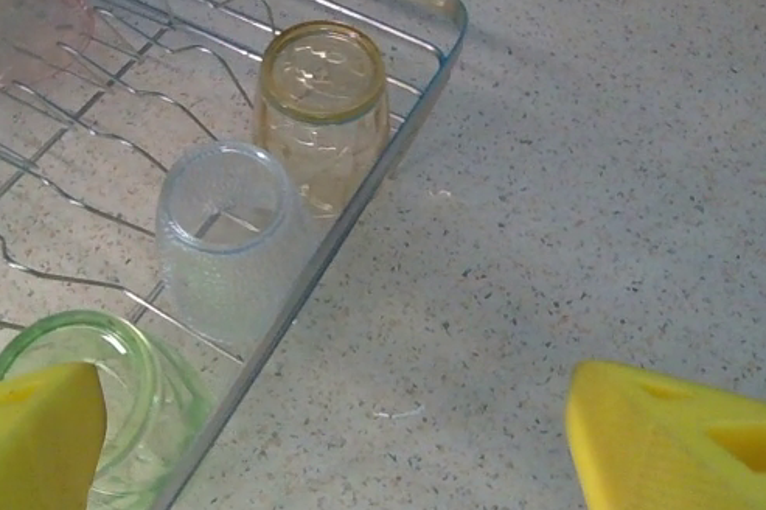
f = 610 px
Q: Tell me which way, left or right, the TCP should go for the rack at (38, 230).
A: Easy: left.
Q: How far must the jaws travel forward to reach the level of the rack?
A: Estimated 0.221 m.
